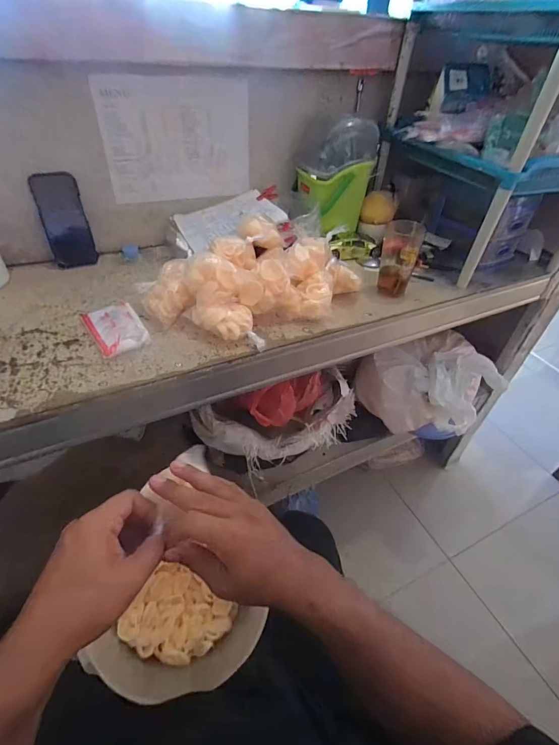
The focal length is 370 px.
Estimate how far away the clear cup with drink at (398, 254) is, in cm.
69.7
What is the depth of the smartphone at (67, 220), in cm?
69.9
